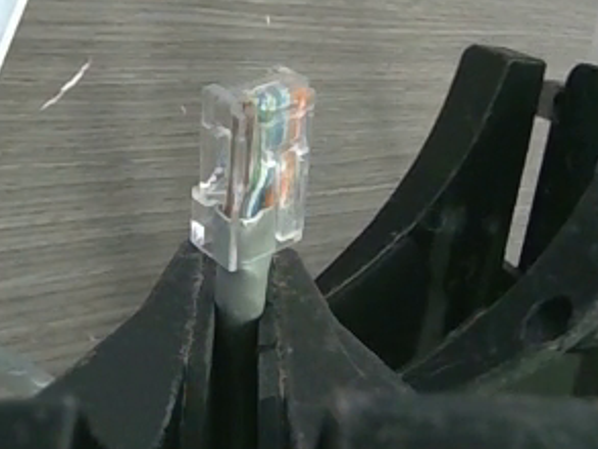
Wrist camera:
From the viewpoint of this photo, the point at (78, 203) is 26.8 cm away.
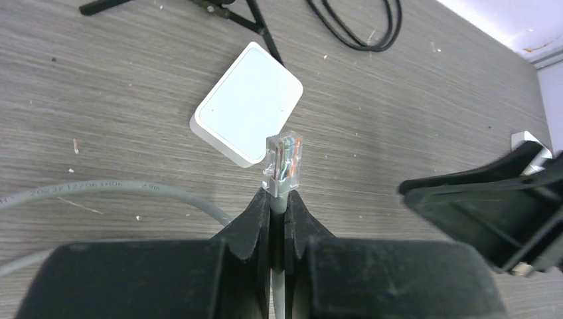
From the viewpoint of this photo, the point at (151, 60) is 24.3 cm away.
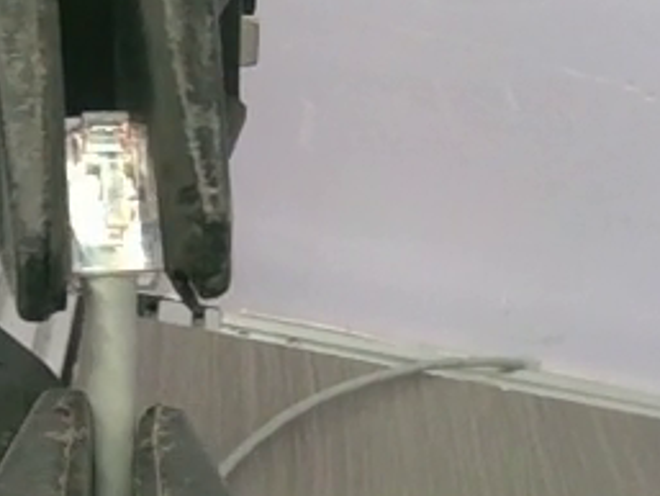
From the viewpoint of this photo, the point at (332, 373) is 66.8 cm away.
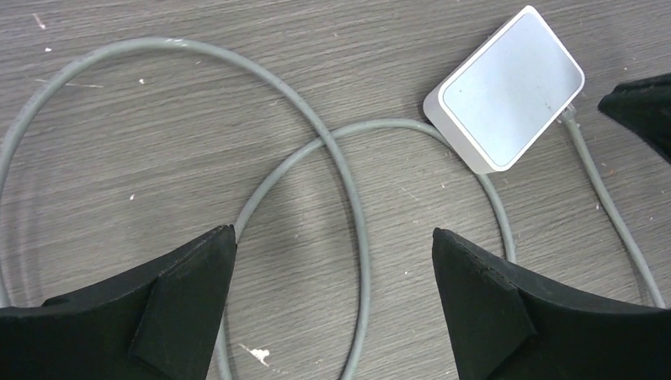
From the viewpoint of this photo, the point at (434, 97) is 23.1 cm away.
